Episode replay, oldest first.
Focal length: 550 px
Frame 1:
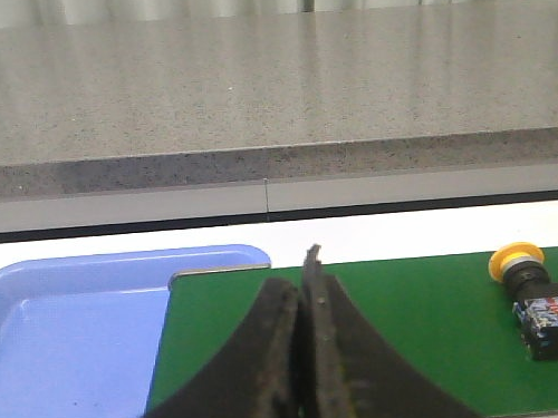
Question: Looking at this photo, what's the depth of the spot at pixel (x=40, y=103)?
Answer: Its depth is about 726 mm.

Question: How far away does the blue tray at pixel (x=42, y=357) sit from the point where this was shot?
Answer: It's about 468 mm away.

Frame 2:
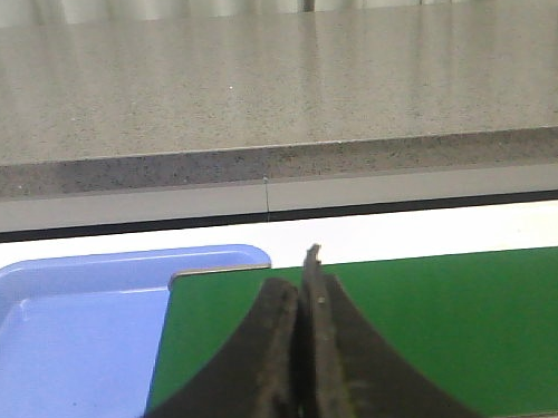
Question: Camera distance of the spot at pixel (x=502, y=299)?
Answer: The depth is 387 mm.

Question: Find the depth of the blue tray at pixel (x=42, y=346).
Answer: It's roughly 478 mm from the lens.

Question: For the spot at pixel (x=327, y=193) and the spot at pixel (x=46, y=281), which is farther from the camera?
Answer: I'd go with the spot at pixel (x=327, y=193).

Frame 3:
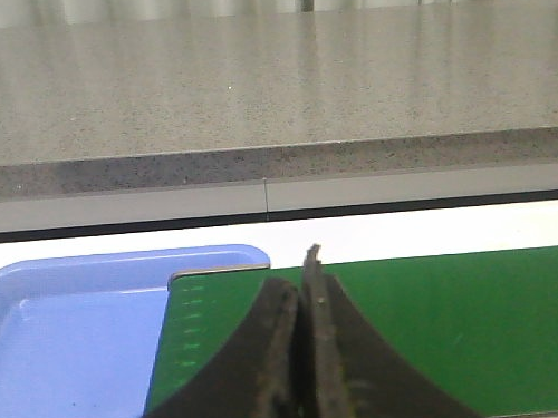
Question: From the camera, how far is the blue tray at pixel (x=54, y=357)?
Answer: About 466 mm from the camera.

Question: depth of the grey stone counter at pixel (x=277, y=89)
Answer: Looks like 727 mm.

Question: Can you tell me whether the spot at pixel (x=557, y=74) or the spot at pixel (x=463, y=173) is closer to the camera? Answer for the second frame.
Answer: The spot at pixel (x=463, y=173) is nearer the lens.

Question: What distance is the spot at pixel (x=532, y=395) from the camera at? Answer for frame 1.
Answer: 320 mm, roughly.

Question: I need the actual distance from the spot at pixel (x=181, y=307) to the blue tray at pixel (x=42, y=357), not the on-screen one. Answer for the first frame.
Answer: It comes to 147 mm.

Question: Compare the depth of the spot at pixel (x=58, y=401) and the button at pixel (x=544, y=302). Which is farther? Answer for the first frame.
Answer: I'd go with the spot at pixel (x=58, y=401).

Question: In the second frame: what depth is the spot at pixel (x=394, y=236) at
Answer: About 581 mm.

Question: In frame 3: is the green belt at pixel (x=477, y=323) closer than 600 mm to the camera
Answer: Yep.

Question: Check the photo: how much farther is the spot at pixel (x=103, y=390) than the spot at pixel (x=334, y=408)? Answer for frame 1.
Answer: Estimated 360 mm.

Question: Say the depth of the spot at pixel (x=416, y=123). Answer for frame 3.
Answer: Somewhere near 602 mm.

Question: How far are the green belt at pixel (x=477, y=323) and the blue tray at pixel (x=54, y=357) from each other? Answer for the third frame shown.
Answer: Just about 335 mm.

